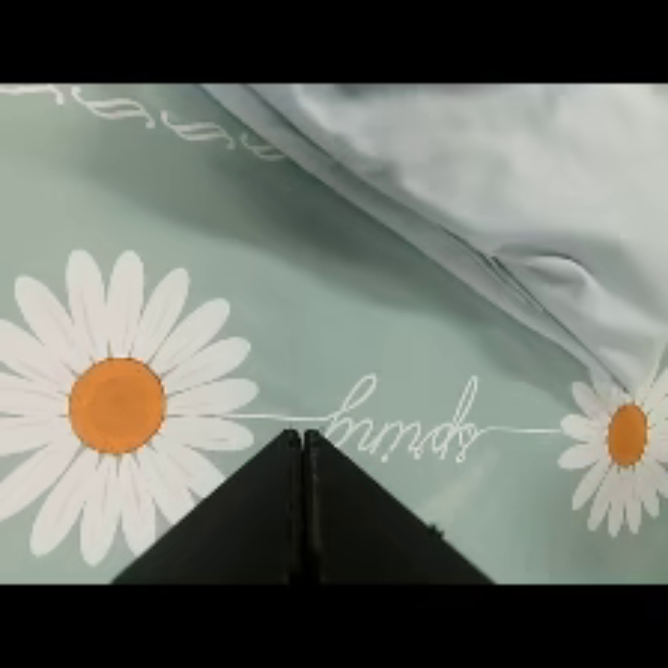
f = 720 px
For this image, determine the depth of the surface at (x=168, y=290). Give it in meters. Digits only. 0.288
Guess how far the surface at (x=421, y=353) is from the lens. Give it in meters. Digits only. 0.356
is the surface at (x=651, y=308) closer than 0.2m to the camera No
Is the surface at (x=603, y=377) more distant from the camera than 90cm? No
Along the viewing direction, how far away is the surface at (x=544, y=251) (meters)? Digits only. 0.397
